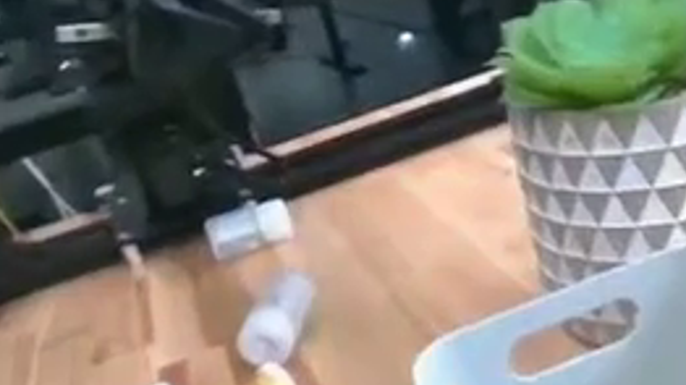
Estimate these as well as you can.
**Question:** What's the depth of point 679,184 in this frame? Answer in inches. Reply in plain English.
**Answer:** The depth is 14.2 in.

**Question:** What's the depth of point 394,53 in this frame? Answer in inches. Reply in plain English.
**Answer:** The depth is 143.8 in.

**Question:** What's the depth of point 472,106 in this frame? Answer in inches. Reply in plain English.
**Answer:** The depth is 32.6 in.

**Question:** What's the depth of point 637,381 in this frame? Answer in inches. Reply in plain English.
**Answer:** The depth is 13.2 in.

